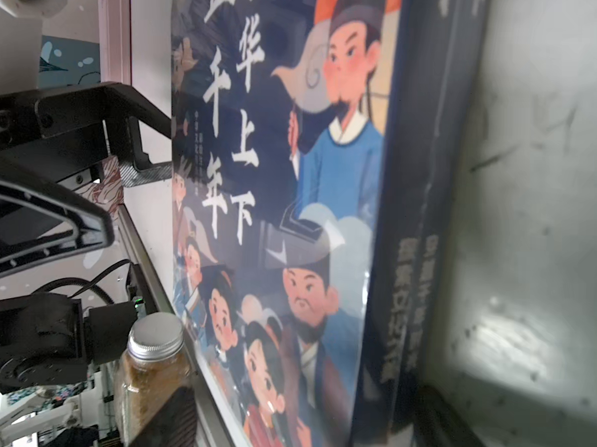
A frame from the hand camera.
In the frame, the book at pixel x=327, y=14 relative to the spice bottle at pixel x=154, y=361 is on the right.
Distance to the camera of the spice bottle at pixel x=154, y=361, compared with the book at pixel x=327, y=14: farther.
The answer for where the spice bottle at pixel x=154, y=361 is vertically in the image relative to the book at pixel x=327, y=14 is down.
